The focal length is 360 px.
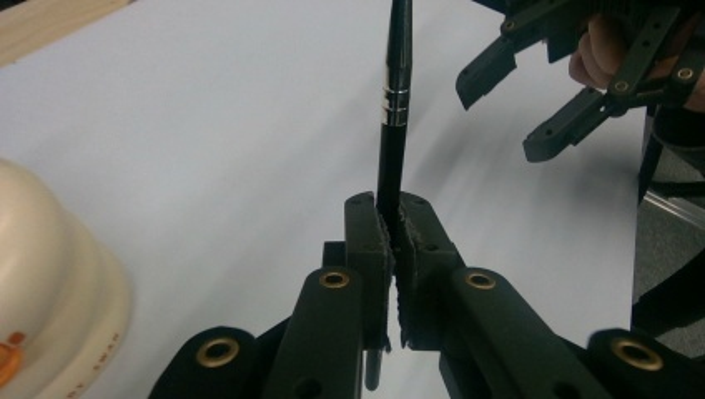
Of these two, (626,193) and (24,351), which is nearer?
(24,351)

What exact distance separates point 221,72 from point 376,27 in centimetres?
17.6

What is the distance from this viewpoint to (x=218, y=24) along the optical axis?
1.147 ft

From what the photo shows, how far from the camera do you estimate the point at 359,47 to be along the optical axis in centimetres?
36.7

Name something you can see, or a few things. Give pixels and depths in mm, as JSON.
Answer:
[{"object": "brush", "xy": [393, 108], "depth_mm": 87}, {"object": "pot", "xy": [50, 283], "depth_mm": 128}]

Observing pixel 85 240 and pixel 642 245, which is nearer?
pixel 85 240

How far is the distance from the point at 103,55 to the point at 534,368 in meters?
0.376

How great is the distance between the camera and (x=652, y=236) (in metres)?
1.164

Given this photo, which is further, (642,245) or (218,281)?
(642,245)

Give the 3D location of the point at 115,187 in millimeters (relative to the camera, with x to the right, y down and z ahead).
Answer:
(-160, -9, 242)

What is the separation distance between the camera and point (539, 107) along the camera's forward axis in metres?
0.363

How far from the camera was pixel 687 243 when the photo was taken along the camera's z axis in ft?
3.857

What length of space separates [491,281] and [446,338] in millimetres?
16

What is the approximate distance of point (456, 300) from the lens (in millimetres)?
70

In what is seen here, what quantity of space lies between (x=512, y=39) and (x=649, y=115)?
0.288 meters

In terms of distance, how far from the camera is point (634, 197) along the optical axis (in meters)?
0.318

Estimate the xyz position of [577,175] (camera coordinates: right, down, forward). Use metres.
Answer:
(0.201, -0.022, 0.321)

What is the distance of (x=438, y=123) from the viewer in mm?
327
